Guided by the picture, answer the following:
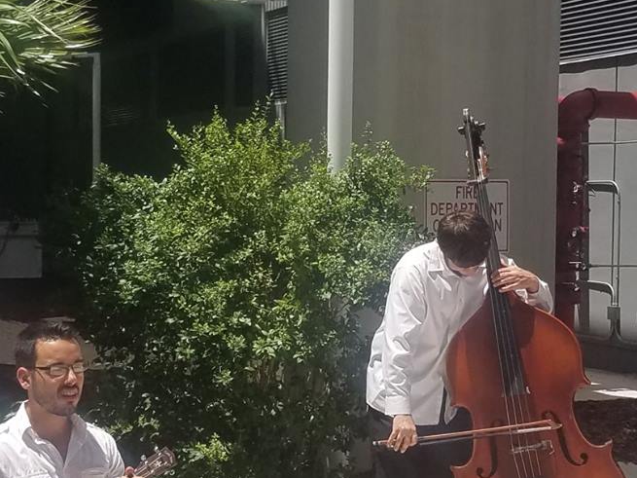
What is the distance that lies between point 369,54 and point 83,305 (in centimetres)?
252

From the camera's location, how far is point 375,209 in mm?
6737

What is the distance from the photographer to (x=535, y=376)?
17.6 ft

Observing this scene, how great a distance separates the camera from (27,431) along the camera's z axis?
13.4 feet

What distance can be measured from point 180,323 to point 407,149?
2.54 meters

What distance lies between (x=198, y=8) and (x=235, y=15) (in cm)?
97

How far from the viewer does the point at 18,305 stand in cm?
1813

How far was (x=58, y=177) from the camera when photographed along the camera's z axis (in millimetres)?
17096

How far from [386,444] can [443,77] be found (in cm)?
344

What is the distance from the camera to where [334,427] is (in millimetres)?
6635

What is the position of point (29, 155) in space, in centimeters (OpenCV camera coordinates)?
(-354, -103, 1858)

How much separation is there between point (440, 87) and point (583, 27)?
19.8 feet

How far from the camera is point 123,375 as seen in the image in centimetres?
666

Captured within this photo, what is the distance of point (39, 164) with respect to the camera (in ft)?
60.1

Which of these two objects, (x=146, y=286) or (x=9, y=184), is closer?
(x=146, y=286)

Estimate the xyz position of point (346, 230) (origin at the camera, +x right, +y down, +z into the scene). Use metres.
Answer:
(0.12, -0.04, 6.52)

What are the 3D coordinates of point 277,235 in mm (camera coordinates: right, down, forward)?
(-172, -17, 6396)

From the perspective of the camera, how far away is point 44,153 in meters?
18.3

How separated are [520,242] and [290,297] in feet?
9.19
